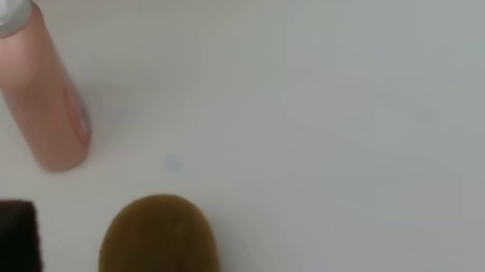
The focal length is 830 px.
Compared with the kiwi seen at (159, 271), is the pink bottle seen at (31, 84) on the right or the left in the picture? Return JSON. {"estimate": "left"}
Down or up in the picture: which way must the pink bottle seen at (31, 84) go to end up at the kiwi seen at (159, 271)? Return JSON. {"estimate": "down"}
